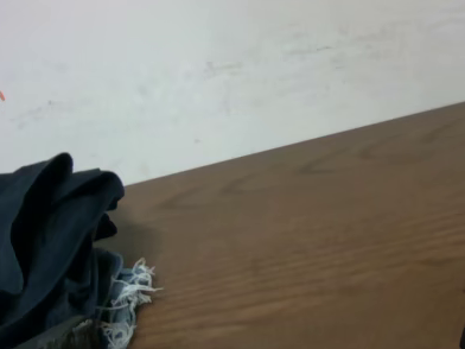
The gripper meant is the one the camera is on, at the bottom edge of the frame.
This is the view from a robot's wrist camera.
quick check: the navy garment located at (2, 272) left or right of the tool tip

left

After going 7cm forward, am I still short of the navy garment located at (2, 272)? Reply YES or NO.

YES

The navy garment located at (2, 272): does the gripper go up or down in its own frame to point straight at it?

down

